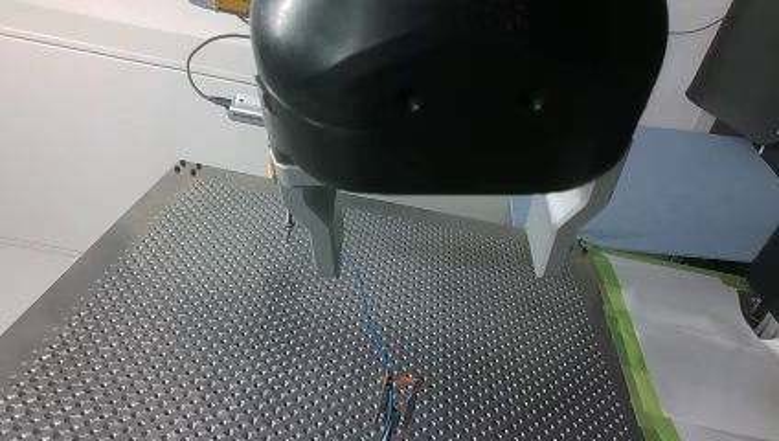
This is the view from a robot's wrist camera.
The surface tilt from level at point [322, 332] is 0 deg.
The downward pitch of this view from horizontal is 30 deg.
